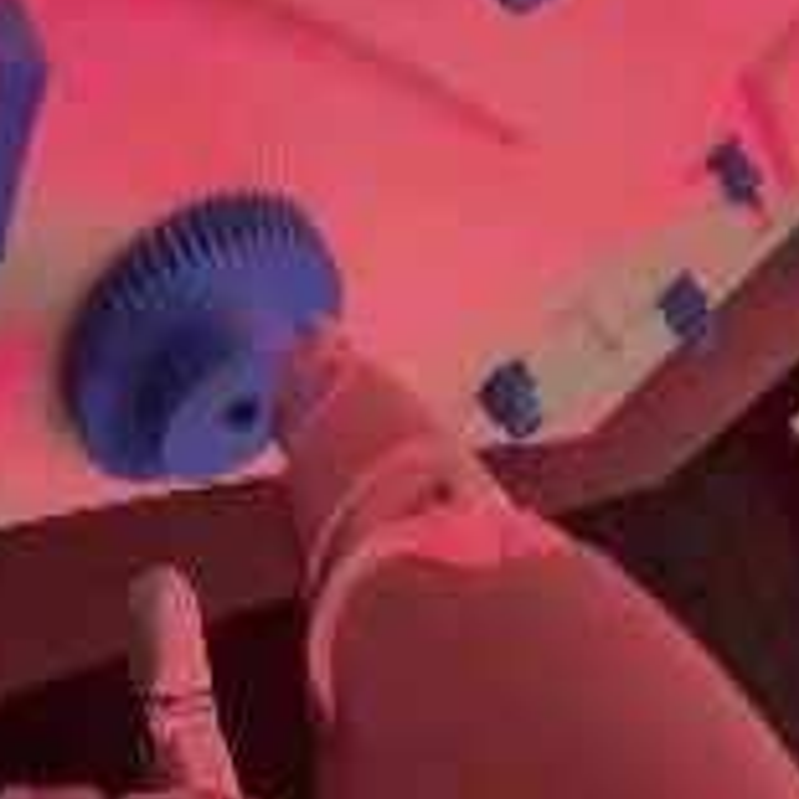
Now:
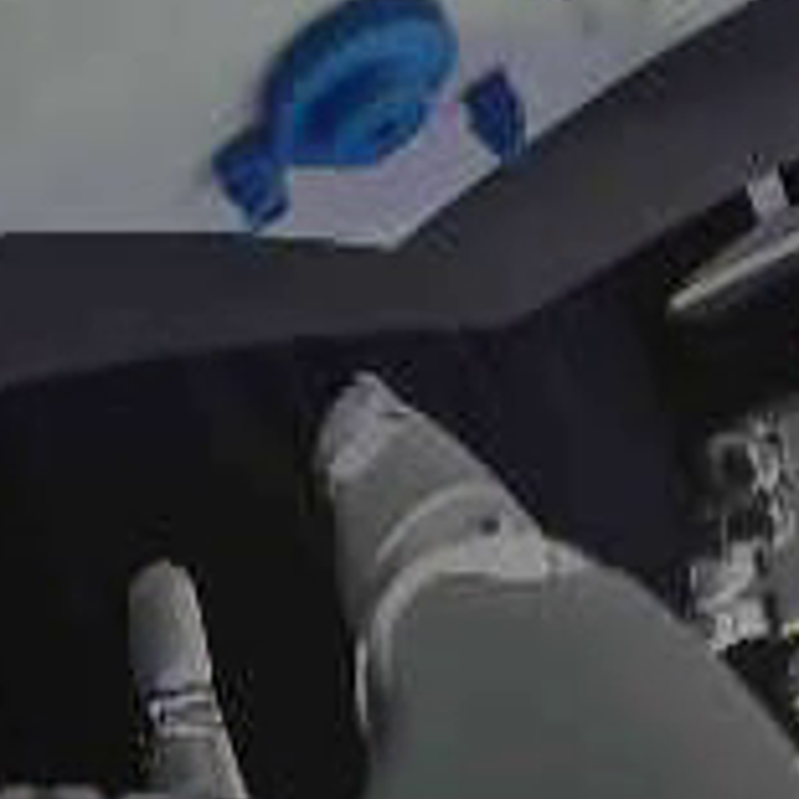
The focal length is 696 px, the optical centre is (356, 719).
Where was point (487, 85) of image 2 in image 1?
[676, 289]
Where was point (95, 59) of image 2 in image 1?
[427, 320]
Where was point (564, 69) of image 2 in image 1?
[733, 260]
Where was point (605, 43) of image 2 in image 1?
[764, 230]
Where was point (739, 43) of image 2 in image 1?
out of view
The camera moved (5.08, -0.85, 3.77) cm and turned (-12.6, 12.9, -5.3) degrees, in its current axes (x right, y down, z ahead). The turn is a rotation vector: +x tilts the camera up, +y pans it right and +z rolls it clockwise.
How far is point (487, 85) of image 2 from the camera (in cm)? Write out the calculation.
Match in image 1: (676, 289)
Lens distortion: too large to triangulate
Depth by eye ~ 21.3 cm
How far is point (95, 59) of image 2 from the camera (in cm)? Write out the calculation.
Match in image 1: (427, 320)
Lens distortion: too large to triangulate
Depth by eye ~ 12.6 cm
